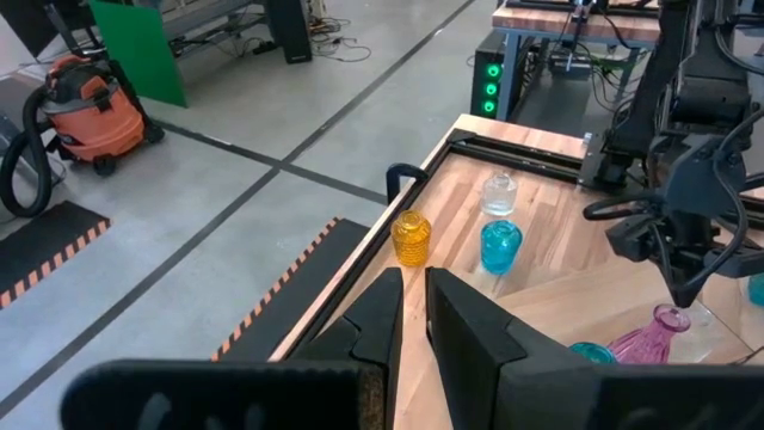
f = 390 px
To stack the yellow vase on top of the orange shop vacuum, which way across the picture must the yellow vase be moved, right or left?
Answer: Left.
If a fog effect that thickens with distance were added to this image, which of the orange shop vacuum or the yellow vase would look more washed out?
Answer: The orange shop vacuum.
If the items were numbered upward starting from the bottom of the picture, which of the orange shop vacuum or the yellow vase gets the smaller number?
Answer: The yellow vase.
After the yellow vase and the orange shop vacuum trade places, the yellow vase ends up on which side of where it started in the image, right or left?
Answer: Left.
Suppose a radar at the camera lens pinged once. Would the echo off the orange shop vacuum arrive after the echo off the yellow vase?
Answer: Yes.
